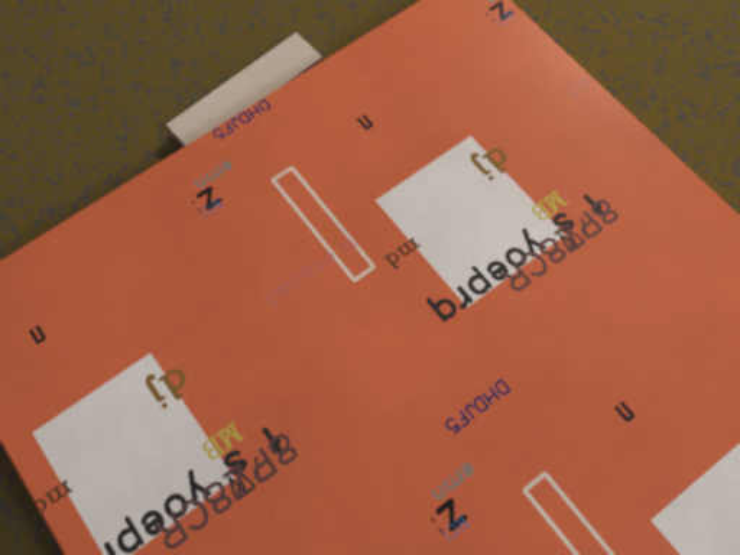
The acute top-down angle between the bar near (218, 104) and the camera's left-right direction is 42°.
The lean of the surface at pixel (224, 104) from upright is 90°.
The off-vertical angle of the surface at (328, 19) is 90°.
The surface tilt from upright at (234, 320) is 90°.
